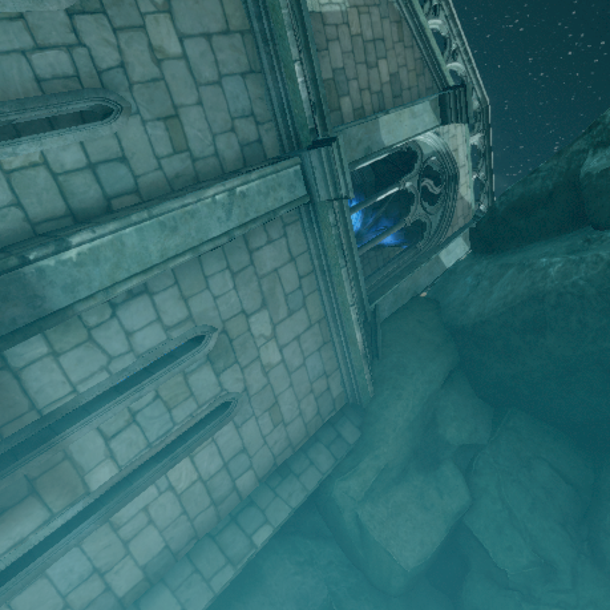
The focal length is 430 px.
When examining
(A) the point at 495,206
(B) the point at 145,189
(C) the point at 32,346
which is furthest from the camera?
(A) the point at 495,206

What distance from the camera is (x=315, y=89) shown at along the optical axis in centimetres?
646

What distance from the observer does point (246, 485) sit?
18.5ft

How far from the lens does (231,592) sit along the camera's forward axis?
19.4 ft

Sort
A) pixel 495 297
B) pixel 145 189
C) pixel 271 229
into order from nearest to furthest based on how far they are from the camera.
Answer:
pixel 145 189, pixel 271 229, pixel 495 297

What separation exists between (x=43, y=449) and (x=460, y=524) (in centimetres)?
564

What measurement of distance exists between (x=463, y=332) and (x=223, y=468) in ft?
15.7

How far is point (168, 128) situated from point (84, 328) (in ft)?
6.96

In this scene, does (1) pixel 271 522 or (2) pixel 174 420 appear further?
(1) pixel 271 522

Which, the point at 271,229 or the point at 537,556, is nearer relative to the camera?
the point at 271,229

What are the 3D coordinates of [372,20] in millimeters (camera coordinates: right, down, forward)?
(1238, -5161, 7779)

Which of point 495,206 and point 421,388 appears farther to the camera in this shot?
point 495,206

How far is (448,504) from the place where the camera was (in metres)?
6.21

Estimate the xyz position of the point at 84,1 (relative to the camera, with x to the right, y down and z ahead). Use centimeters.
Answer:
(-186, -256, 367)

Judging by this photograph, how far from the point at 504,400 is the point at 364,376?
244 cm

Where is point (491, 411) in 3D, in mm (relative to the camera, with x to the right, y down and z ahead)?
(3231, 1849, 7282)

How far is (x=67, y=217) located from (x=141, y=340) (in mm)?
1347

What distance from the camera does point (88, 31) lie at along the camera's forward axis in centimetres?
372

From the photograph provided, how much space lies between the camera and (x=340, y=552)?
6.36 metres

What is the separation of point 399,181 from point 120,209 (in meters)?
6.45

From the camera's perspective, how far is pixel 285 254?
5.61 metres

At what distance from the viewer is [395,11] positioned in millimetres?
8213

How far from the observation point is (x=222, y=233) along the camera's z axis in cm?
425
